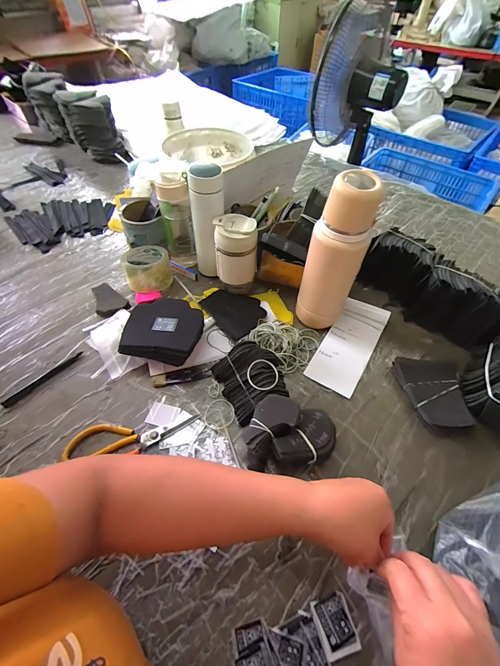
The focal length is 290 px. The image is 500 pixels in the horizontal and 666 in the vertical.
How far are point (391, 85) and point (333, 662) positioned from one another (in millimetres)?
1325

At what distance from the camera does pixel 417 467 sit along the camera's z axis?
1.419 feet

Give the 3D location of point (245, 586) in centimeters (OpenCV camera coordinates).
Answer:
(-0.6, 30.5, 34.4)

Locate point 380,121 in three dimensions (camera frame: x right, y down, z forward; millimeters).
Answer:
(962, -1563, 2118)

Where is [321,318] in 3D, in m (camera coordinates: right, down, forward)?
(0.139, -0.028, 0.556)

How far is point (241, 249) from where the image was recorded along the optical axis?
1.785ft

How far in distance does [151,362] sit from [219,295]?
0.203m

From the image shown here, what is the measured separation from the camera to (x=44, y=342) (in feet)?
1.810

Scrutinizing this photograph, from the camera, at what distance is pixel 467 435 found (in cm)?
45.9

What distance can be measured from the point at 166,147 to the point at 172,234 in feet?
0.719

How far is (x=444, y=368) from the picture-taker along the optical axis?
50.5 cm

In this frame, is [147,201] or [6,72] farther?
[6,72]

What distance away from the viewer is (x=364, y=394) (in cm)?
50.2

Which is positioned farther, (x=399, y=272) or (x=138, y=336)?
(x=399, y=272)

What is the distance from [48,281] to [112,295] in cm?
18.2

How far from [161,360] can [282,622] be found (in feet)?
1.207

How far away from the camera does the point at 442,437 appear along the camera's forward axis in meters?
0.457

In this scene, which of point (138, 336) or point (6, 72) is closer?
point (138, 336)

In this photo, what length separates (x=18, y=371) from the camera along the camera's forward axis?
1.679 feet

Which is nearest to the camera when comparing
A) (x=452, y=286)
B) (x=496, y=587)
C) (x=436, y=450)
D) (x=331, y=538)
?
(x=331, y=538)

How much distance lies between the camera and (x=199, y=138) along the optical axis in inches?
27.98

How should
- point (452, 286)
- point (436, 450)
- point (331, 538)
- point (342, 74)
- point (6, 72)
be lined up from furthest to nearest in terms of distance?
1. point (6, 72)
2. point (342, 74)
3. point (452, 286)
4. point (436, 450)
5. point (331, 538)

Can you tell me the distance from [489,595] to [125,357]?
569 millimetres
